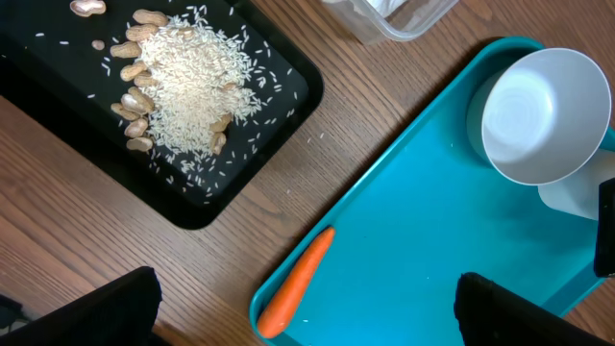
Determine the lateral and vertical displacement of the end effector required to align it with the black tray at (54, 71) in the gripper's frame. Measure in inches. left: 8.9 inches, up: 1.3 inches
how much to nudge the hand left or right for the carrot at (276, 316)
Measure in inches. left: 1.3 inches
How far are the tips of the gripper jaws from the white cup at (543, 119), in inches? 13.4 inches
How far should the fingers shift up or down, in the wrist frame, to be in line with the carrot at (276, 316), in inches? down: 7.9 inches
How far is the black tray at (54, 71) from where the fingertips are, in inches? 12.4 inches
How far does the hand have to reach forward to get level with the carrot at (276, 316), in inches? 6.0 inches
